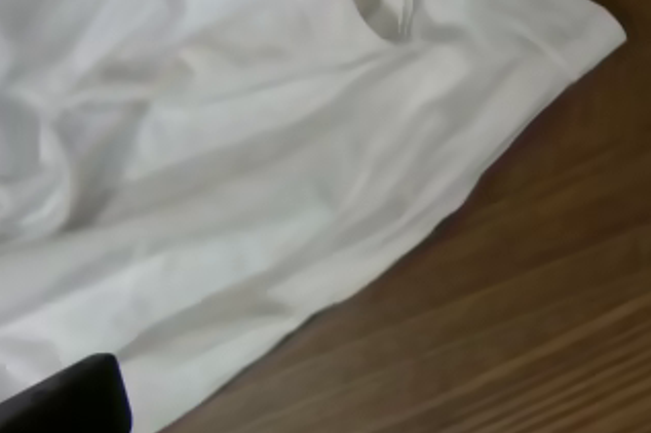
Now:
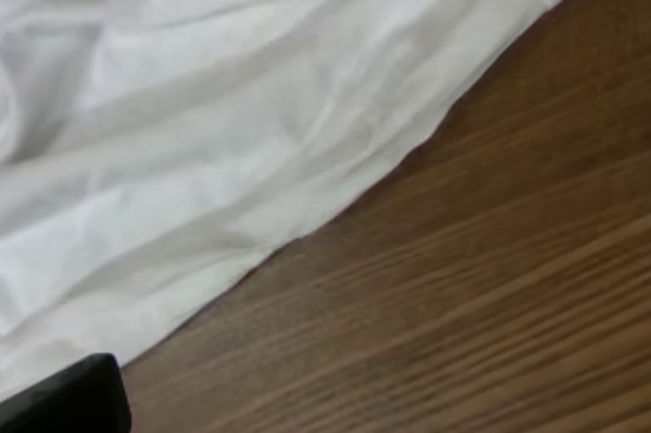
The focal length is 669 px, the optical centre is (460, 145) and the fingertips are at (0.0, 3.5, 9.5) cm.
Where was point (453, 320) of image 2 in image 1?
[485, 383]
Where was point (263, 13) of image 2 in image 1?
[301, 88]
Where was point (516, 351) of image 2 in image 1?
[547, 415]
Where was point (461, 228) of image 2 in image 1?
[491, 293]
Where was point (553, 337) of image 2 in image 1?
[584, 400]
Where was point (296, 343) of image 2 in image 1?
[331, 406]
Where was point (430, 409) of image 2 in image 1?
out of view
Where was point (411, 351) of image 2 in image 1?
[444, 415]
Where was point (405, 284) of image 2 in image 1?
[437, 348]
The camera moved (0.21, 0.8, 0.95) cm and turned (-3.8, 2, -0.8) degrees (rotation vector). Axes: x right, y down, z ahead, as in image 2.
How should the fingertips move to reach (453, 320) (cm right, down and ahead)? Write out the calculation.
In image 1: (485, 383)
Lens distortion: small, but the parallax is too slight for a reliable depth
Depth ≈ 22.9 cm
Right of the camera = (x - centre x) * depth / focal length = (453 - 460) * 22.9 / 669 = -0.2 cm
Down from the camera = (y - centre y) * depth / focal length = (320 - 145) * 22.9 / 669 = 6.0 cm
Offset = (right, down, depth) - fingertips = (-0.2, 6.0, 22.9) - (0.0, 3.5, 9.5) = (-0.2, 2.5, 13.4) cm
Is that point where the fingertips would close? no
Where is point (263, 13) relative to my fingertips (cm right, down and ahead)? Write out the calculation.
In image 1: (301, 88)
Lens distortion: small
With the camera's turn undone = (301, 88) rotated by (3.8, -2, 0.8) degrees = (276, 40)
Shift in y = 40 - 13 = 27 px
Pixels from centre = 40 - 145 = -105 px
Depth = (focal length * move down - pixels from centre * move ahead) / shift = (669 * 0.8 - (-105) * 0.95) / 27 = (535.2 - (-99.75)) / 27 = 634.95 / 27 = 23.5 cm
Right of the camera = (x - centre x) * depth / focal length = (263 - 460) * 23.5 / 669 = -6.9 cm
Down from the camera = (y - centre y) * depth / focal length = (13 - 145) * 23.5 / 669 = -4.6 cm
Offset = (right, down, depth) - fingertips = (-6.9, -4.6, 23.5) - (0.0, 3.5, 9.5) = (-6.9, -8.1, 14.0) cm
Is that point where the fingertips would close? no
